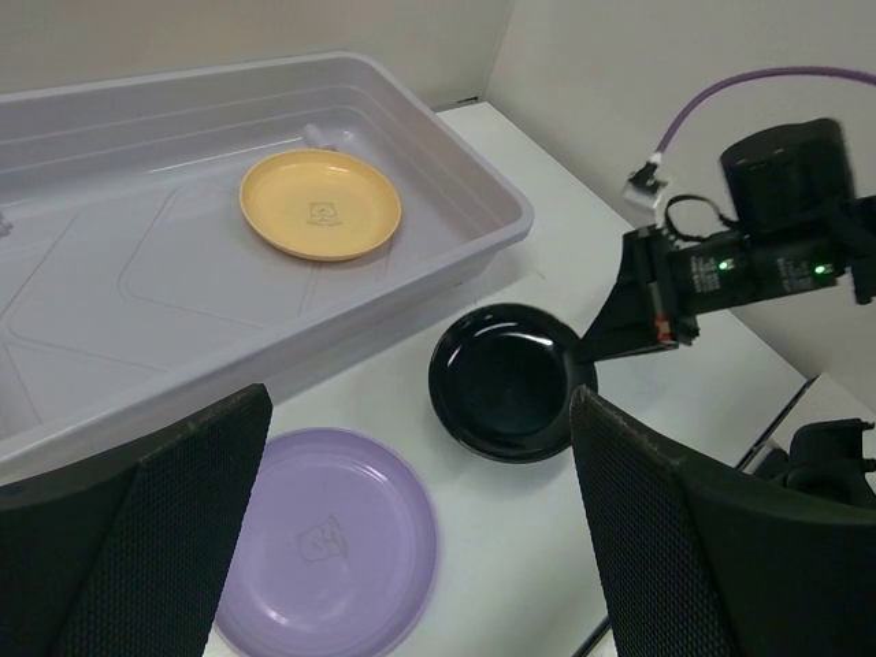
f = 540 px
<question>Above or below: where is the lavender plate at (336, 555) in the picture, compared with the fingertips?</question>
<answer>below</answer>
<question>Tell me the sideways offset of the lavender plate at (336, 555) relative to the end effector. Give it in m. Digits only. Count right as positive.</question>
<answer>-0.081</answer>
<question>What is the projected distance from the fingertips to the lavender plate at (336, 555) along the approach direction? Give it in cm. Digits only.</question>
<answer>6.1</answer>
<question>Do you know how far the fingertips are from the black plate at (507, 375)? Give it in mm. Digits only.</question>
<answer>367</answer>
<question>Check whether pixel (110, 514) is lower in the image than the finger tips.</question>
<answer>yes</answer>
